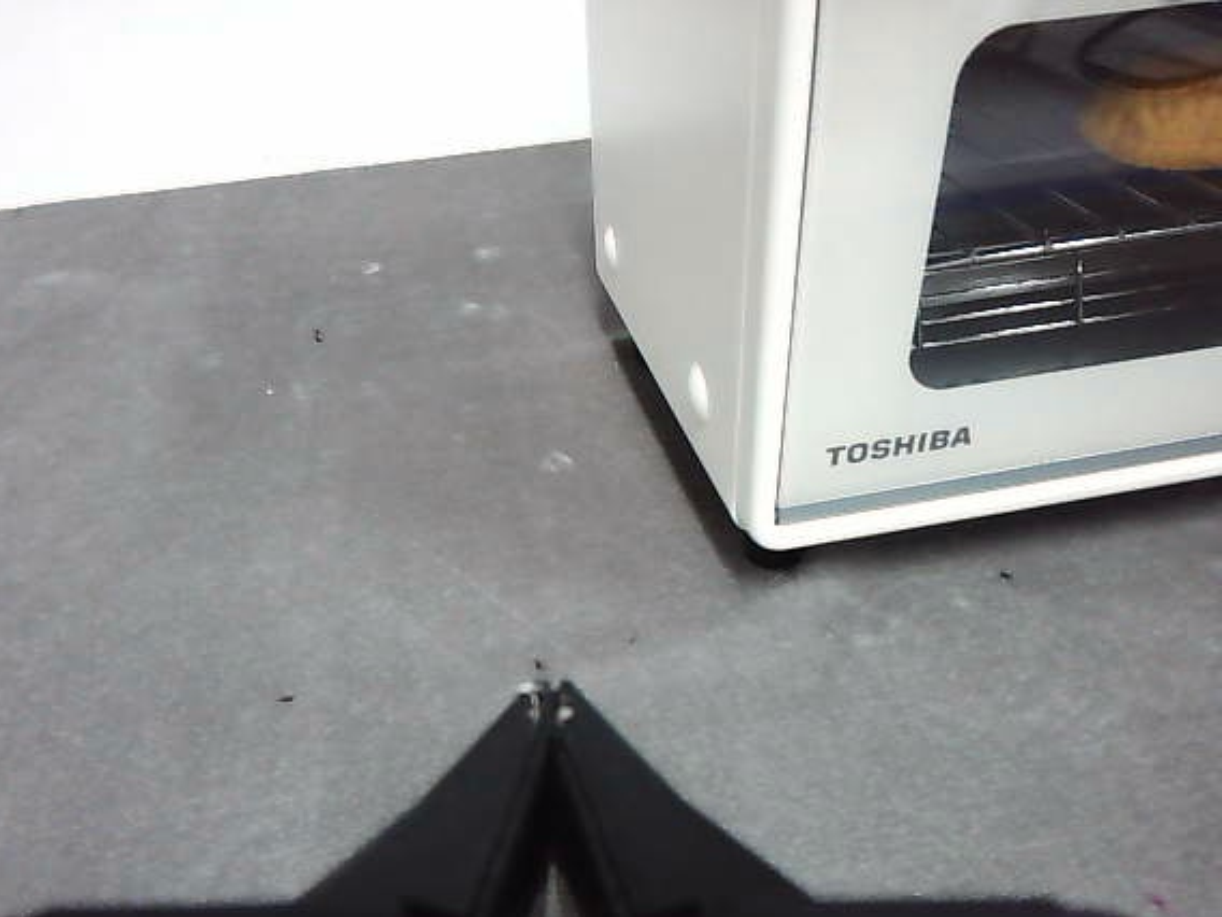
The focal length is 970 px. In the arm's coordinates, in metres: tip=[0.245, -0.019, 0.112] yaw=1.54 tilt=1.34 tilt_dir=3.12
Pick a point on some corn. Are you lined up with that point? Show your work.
Corn: at (1156, 121)
Spot straight below the gripper: below the picture
Gap right in the picture: about 0.157 m
Gap up in the picture: about 0.175 m
Picture right, in the arm's axes = (cos(yaw), sin(yaw)) = (cos(1.54), sin(1.54)) = (0.031, 1.000)
Picture up, in the arm's axes = (-sin(yaw), cos(yaw)) = (-1.000, 0.031)
Move = gap right * picture right + gap up * picture up = 0.157 * (0.031, 1.000) + 0.175 * (-1.000, 0.031) = (-0.170, 0.162) m
Goal = tip + move = (0.245, -0.019) + (-0.170, 0.162) = (0.075, 0.143) m
Distance to move = sqrt((-0.170)^2 + 0.162^2) = 0.235 m
Lined up (within 0.02 m)? 0.235 >= 0.02, so no
